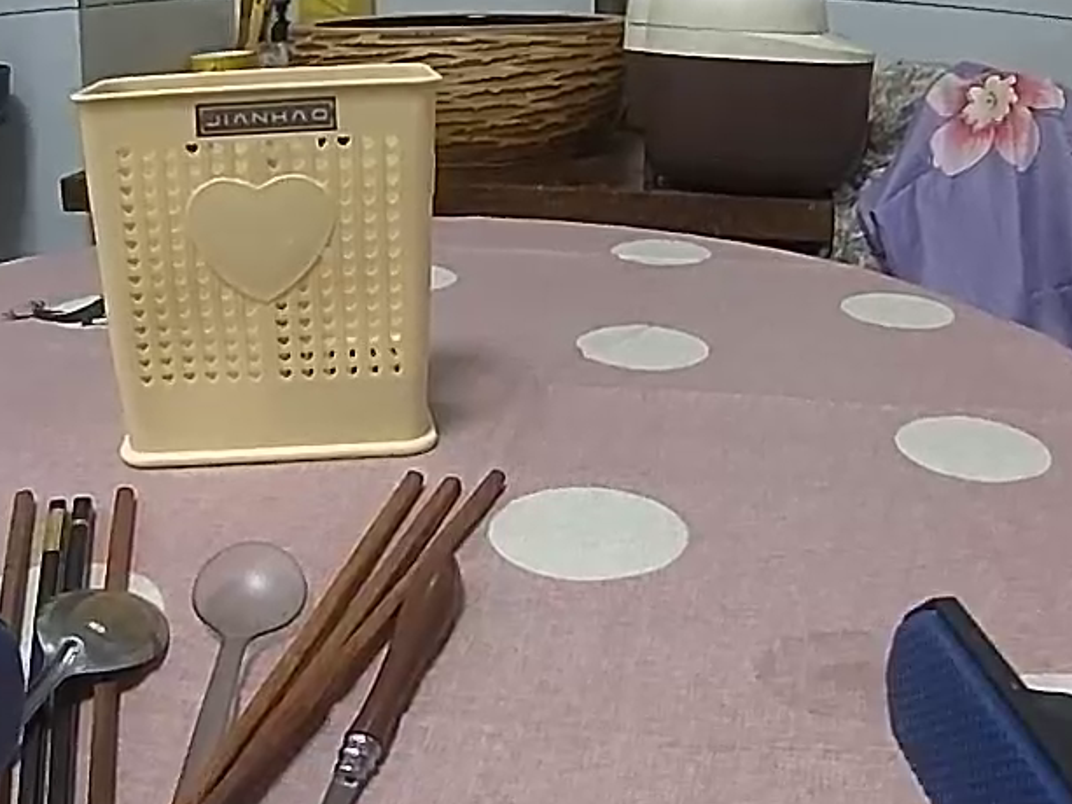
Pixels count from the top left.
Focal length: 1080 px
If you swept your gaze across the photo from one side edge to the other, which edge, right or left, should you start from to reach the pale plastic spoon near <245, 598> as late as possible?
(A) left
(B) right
(B)
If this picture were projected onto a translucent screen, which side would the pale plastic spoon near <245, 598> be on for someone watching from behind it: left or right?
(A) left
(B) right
(B)
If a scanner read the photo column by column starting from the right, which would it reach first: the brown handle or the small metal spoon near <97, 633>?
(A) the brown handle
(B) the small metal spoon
(A)
